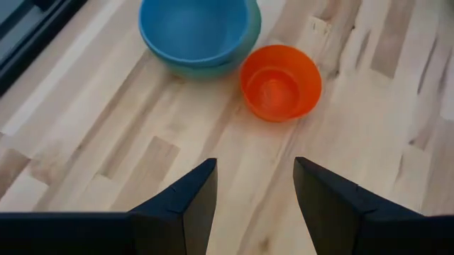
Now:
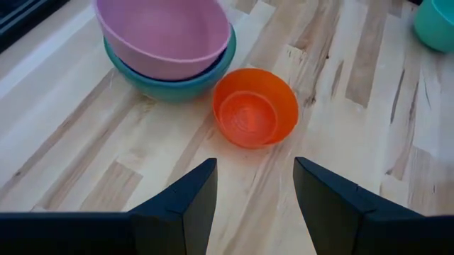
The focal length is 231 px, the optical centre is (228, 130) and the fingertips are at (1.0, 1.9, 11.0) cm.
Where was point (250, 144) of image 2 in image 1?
[275, 118]
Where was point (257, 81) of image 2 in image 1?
[281, 57]
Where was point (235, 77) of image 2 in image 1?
[260, 54]
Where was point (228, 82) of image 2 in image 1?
[254, 59]
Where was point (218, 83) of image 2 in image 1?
[244, 61]
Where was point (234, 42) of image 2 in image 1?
[259, 19]
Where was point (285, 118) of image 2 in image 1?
[308, 93]
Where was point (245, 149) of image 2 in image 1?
[270, 123]
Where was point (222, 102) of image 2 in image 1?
[248, 79]
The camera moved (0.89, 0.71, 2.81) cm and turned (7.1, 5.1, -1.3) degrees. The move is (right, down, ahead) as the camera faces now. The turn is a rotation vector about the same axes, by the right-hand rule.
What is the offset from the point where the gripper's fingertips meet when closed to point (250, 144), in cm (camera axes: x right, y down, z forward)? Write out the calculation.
In image 1: (275, 118)
Lens distortion: small
Without the rotation = (275, 118) rotated by (-7.1, -5.1, 1.3) degrees = (254, 147)
Parallax in x = 254 − 250 = 4 px, too small to triangulate
Depth by eye ≈ 32.6 cm
Right of the camera = (x − centre x) × depth / focal length = (250 − 228) × 32.6 / 231 = 3.1 cm
Down from the camera = (y − centre y) × depth / focal length = (144 − 130) × 32.6 / 231 = 2.0 cm
From the fingertips = (right, down, depth) − fingertips = (3.1, 2.0, 32.6) − (1.0, 1.9, 11.0) = (2.1, 0.1, 21.6) cm
Between the fingers? no
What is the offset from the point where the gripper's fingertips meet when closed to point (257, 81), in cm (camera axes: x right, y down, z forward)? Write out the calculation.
In image 1: (281, 57)
Lens distortion: small
Without the rotation = (281, 57) rotated by (-7.1, -5.1, 1.3) degrees = (260, 89)
Parallax in y = 89 − 81 = 8 px, too small to triangulate
Depth by eye ≈ 34.7 cm
Right of the camera = (x − centre x) × depth / focal length = (257 − 228) × 34.7 / 231 = 4.4 cm
Down from the camera = (y − centre y) × depth / focal length = (81 − 130) × 34.7 / 231 = -7.4 cm
From the fingertips = (right, down, depth) − fingertips = (4.4, -7.4, 34.7) − (1.0, 1.9, 11.0) = (3.4, -9.3, 23.7) cm
Between the fingers? no
